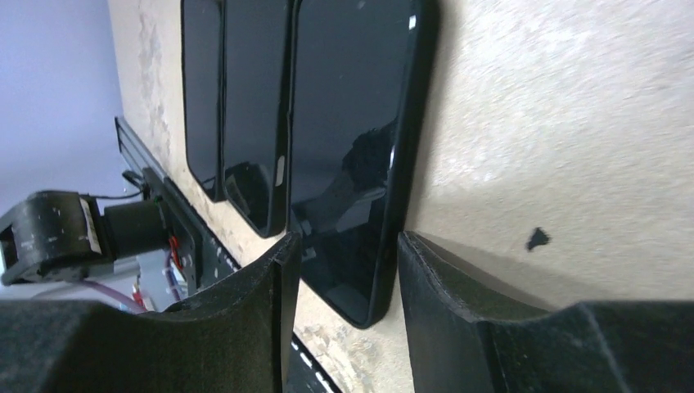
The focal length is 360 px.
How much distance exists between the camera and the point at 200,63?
25.4cm

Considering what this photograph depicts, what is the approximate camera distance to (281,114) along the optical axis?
18.9cm

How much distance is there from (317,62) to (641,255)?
135 mm

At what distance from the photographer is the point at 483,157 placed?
0.12 metres

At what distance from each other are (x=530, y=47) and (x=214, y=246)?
1.040 ft

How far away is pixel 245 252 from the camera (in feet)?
0.97

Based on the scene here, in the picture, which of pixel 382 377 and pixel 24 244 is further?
pixel 24 244

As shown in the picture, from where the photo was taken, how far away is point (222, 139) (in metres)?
0.25

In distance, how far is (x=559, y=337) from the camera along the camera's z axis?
0.130 ft

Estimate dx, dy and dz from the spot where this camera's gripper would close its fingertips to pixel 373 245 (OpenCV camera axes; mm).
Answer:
(10, 3, 4)

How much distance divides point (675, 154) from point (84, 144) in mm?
729

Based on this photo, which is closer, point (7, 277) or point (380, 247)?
point (380, 247)

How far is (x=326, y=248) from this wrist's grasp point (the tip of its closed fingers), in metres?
0.04

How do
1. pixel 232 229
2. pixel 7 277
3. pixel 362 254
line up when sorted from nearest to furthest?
pixel 362 254, pixel 232 229, pixel 7 277

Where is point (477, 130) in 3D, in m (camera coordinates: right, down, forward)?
(0.041, -0.024, 0.118)

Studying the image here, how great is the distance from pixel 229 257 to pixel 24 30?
0.46 m

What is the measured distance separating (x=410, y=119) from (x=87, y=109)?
2.075 ft

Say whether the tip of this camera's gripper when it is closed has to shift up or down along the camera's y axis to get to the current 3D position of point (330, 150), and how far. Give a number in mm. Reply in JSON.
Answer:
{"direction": "up", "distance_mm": 39}

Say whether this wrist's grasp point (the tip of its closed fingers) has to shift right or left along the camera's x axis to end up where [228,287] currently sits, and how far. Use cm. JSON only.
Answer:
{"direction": "left", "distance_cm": 2.9}

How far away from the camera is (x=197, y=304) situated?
0.246 feet

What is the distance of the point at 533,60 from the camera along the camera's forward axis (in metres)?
0.10

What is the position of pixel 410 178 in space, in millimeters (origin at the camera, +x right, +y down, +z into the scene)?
(22, -9, 141)

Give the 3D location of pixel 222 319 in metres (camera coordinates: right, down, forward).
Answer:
(-0.023, 0.020, 0.061)

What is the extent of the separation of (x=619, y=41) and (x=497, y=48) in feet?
0.10

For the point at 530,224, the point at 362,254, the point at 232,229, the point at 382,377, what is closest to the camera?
the point at 530,224

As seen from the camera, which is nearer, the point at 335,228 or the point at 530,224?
the point at 530,224

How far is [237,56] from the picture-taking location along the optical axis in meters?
0.21
